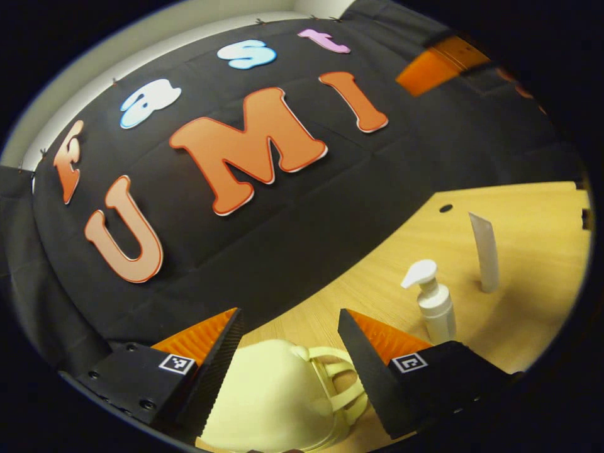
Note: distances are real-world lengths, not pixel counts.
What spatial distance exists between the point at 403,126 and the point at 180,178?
0.802 metres

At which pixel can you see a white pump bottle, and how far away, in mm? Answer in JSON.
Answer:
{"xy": [433, 302], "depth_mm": 205}

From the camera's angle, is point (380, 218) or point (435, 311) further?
point (380, 218)

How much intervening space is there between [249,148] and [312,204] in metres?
0.269

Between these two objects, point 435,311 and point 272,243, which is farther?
point 272,243

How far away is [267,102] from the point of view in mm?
509

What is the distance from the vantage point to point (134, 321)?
490mm

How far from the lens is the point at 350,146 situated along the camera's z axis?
0.598 meters

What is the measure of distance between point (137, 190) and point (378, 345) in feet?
2.239

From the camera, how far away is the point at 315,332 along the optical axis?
1.695 feet

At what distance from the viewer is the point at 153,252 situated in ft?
1.617

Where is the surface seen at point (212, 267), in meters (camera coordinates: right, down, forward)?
(-0.272, 0.143, 0.558)

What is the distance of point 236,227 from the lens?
55.9cm

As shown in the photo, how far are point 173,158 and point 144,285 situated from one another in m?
0.485

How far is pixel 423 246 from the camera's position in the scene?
55.9 cm

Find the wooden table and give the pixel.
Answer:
(522, 251)

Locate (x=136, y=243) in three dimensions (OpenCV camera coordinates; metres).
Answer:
(-0.522, 0.058, 0.477)

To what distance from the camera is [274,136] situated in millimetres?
536

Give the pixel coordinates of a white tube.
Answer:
(486, 251)

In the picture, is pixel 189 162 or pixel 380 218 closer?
pixel 189 162
